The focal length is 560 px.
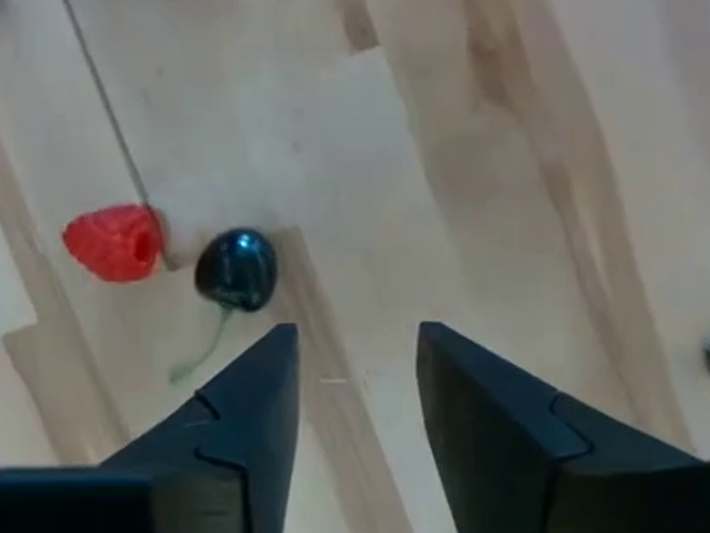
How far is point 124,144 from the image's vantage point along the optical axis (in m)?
0.169

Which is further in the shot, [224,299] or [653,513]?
[224,299]

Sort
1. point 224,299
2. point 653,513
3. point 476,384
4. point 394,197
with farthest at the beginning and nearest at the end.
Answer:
point 394,197 → point 224,299 → point 476,384 → point 653,513

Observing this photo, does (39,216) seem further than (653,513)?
Yes

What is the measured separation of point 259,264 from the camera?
6.39 inches

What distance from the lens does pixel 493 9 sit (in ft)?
0.590

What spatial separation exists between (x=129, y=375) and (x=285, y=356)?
0.351 feet

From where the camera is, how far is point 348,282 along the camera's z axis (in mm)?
181

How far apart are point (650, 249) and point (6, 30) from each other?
0.703ft

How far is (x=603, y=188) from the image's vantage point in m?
0.189

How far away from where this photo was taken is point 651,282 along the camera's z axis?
19.3 centimetres

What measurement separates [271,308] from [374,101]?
0.237 ft

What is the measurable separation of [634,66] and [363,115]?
89 mm

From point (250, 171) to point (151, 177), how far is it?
0.031 metres

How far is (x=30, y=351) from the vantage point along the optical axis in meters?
0.171

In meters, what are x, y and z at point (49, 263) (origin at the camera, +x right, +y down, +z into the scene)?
(-0.095, -0.001, 0.169)

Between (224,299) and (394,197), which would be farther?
(394,197)

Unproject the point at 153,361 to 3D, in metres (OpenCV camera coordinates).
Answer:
(-0.064, 0.030, 0.176)

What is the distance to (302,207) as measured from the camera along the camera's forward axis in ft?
0.582

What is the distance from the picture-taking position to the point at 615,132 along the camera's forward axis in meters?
0.188

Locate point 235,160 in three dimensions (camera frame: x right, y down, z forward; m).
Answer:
(-0.037, -0.033, 0.174)

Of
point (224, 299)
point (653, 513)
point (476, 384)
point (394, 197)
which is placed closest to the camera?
point (653, 513)

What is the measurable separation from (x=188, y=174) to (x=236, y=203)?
17 millimetres
